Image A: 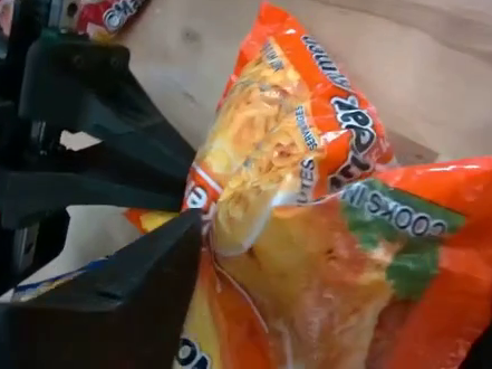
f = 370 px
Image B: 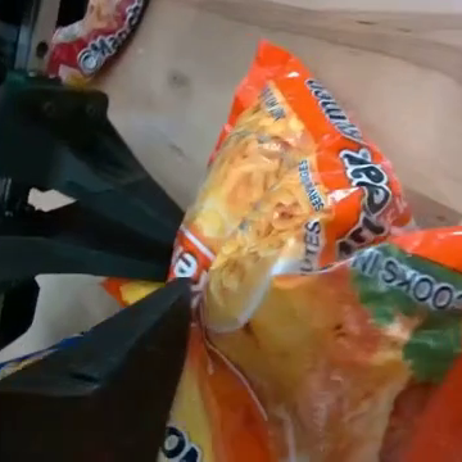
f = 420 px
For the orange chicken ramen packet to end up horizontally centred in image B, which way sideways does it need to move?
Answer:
left
